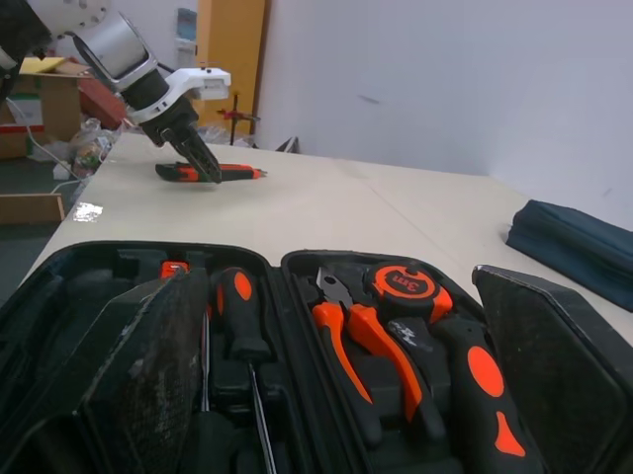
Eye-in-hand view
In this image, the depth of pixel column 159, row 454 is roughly 6.4cm.
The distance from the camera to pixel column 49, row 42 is 34.4cm.
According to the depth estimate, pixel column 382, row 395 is 20.5cm from the camera.
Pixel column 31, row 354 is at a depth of 18.7cm.
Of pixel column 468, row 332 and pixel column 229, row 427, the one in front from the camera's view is pixel column 229, row 427.
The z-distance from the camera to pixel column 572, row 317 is 6.6cm.
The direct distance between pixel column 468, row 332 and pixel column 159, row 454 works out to 22.9cm.
